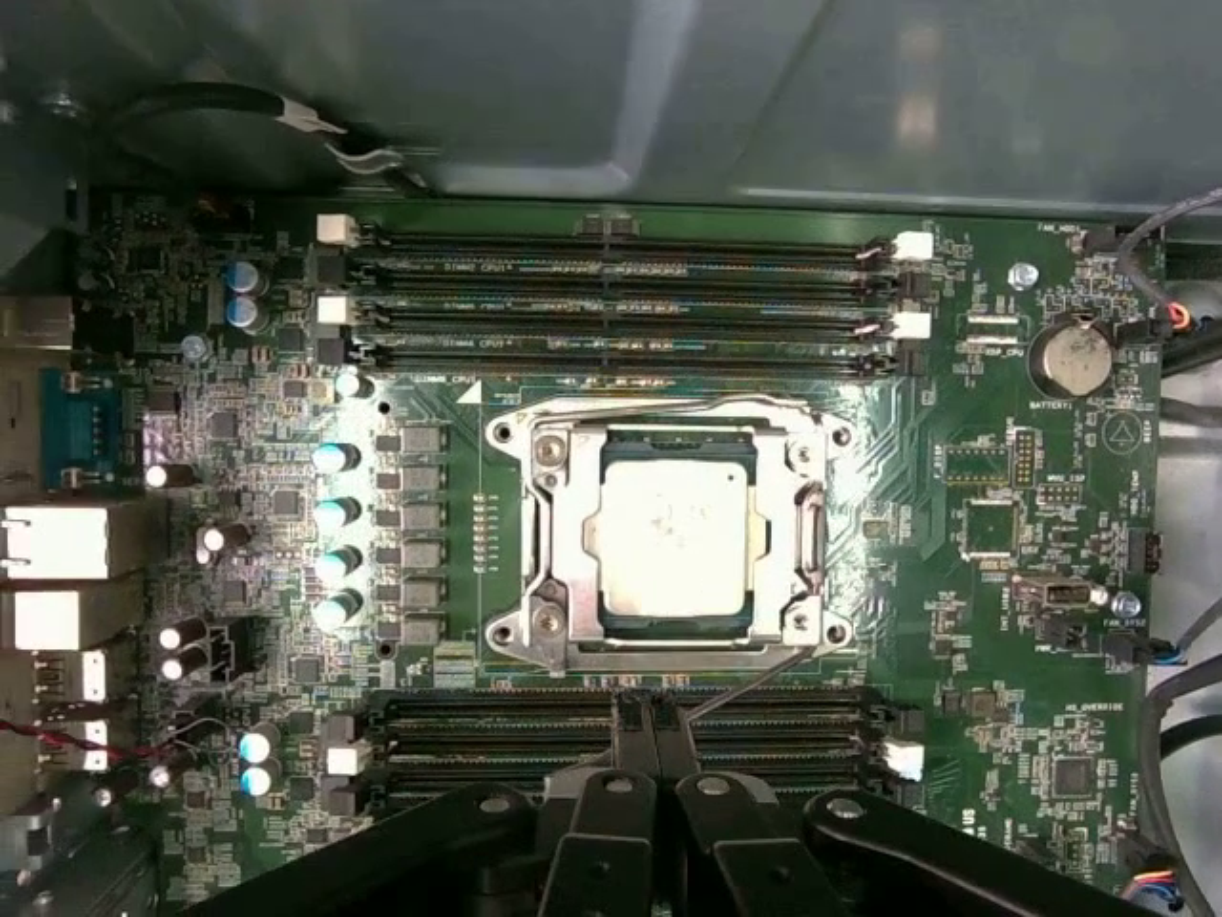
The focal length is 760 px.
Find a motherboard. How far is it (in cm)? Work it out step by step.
Position in the image: (499, 463)
Edge pixels: (169, 546), (1158, 556)
Size in the image = √((1158 - 169)² + (556 - 546)²) = 989 px
Physical size ≈ 28.2 cm
Depth = focal length · physical size / size in the image = 760 · 28.2 / 989 = 21.7 cm
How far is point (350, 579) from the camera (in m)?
0.21
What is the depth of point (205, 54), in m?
0.14
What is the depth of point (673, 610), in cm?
20.8
